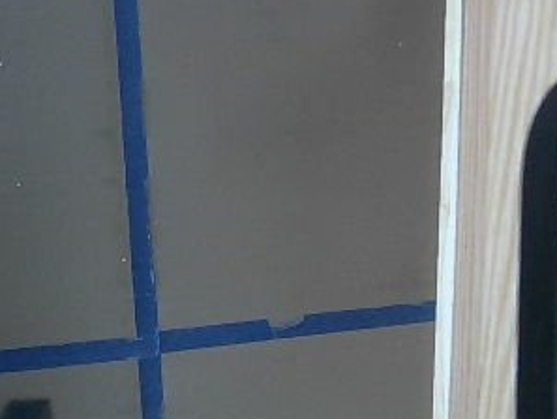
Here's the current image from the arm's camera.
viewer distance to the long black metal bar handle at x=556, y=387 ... 14 cm.
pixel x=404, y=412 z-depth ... 41 cm.
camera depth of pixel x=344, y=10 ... 38 cm.
